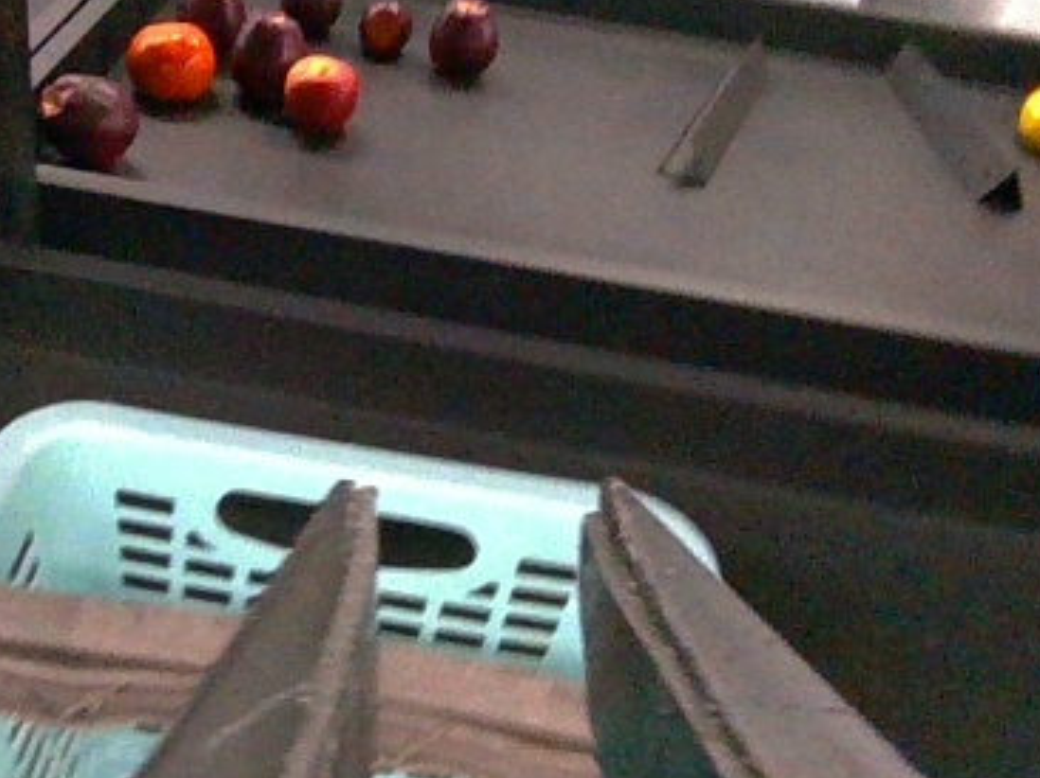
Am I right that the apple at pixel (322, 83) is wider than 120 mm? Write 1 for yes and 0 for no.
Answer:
0
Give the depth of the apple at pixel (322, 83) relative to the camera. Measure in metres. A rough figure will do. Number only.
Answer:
1.09
